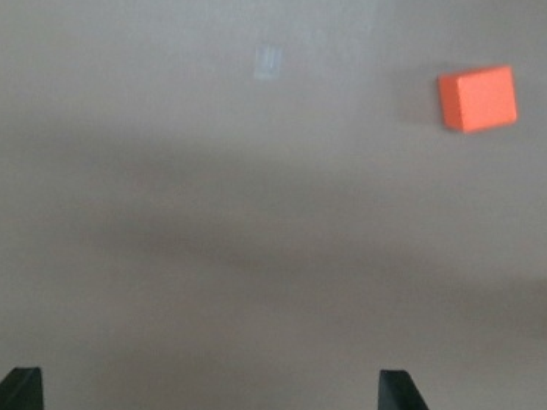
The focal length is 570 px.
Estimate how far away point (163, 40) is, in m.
0.532
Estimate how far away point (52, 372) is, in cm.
58.4
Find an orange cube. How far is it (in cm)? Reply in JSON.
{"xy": [478, 96], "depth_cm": 50.3}
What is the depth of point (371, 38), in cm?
53.8
